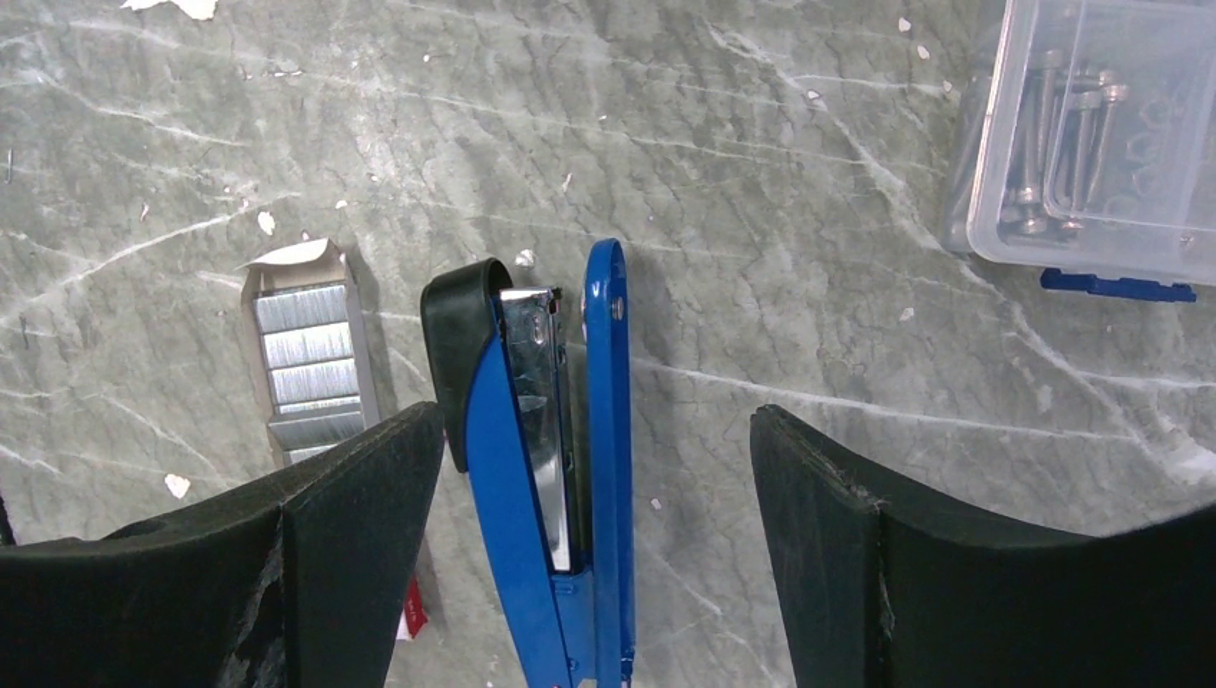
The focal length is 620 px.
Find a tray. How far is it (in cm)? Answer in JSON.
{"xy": [309, 359], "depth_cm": 21.6}
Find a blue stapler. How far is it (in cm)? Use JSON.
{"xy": [524, 430], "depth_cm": 19.8}
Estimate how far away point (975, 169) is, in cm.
17.0
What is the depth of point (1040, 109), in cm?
16.1
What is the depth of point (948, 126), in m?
0.202
